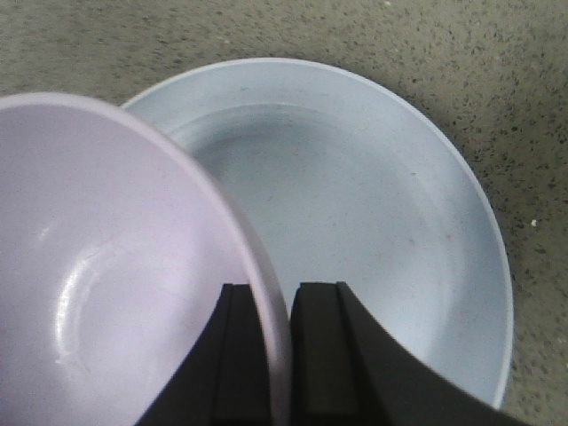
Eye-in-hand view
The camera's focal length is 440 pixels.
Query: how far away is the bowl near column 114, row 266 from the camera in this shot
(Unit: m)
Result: 0.155 meters.
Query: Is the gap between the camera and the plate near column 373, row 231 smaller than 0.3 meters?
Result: yes
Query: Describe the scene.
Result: A pale lilac bowl is close to the camera on the left, with dark gripper fingers at its rim. Behind it, a pale blue plate rests on a speckled grey-brown surface.
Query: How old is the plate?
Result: I can't tell the plate's age from a photo.
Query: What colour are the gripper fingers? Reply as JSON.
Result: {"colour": "black"}
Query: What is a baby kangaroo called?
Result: A baby kangaroo is called a joey.
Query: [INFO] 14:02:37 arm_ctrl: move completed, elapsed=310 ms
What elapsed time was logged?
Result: The logged elapsed time was 310 ms.
